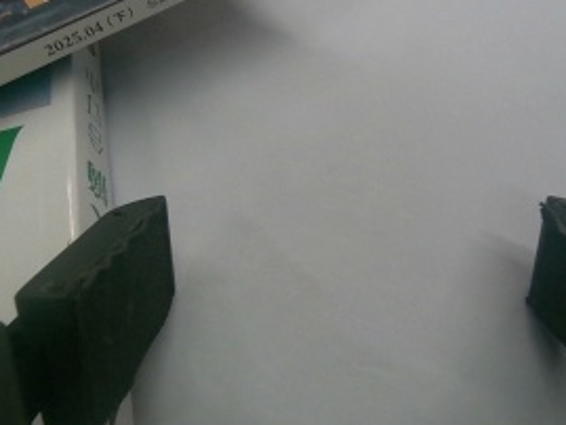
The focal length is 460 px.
proximity winner point (x=539, y=112) vs point (x=221, y=388) = Point (x=221, y=388).
depth reading for point (x=91, y=184) = 0.104 m.
foreground pick, point (x=310, y=47) vs point (x=426, y=245) = Point (x=426, y=245).
d(point (x=221, y=388), point (x=560, y=373)) = 0.068 m.
lens-to-point (x=560, y=373) distance = 0.089 m.
lens-to-point (x=348, y=11) distance = 0.142 m.
